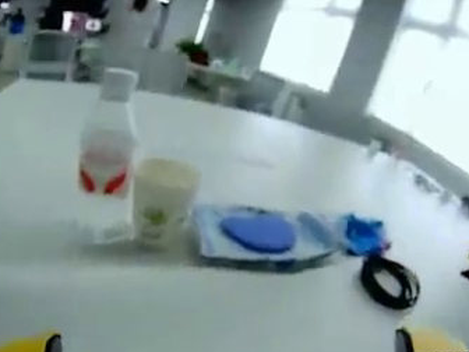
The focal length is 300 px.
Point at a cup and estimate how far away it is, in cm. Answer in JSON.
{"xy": [165, 186], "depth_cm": 27.8}
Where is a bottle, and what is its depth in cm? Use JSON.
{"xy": [109, 141], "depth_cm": 24.3}
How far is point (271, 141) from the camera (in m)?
0.90
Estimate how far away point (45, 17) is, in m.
2.02
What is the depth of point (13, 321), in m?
0.18
